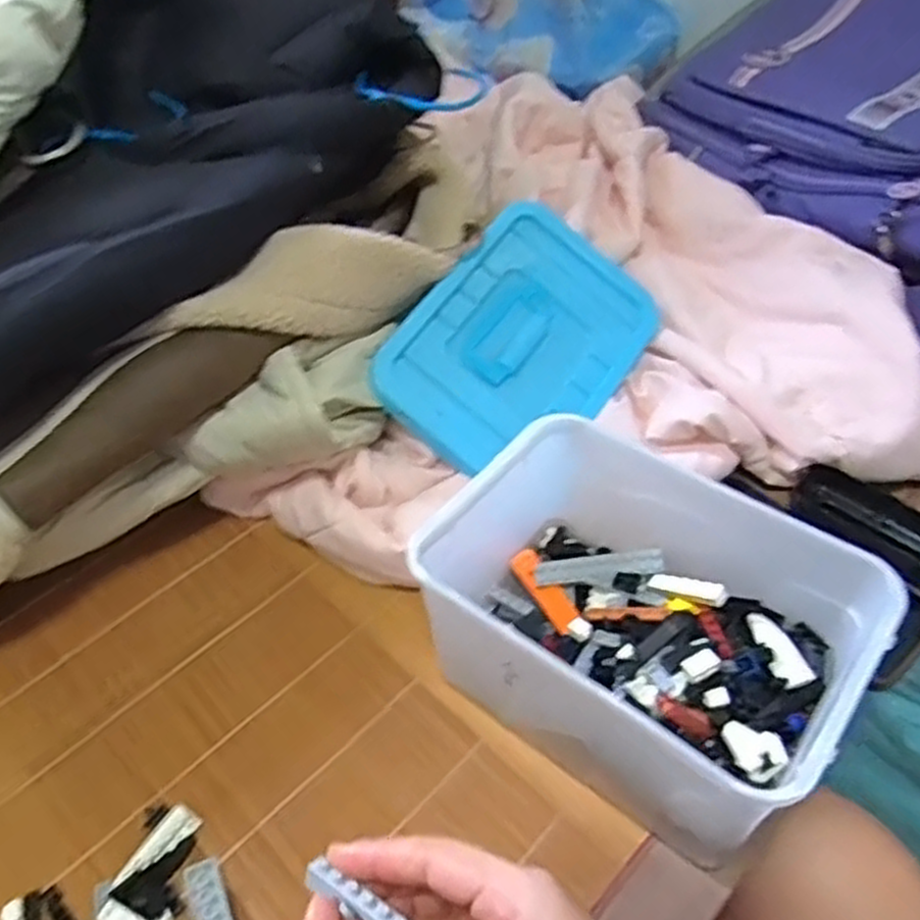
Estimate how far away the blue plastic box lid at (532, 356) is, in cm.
59.3
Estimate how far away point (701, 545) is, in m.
0.393
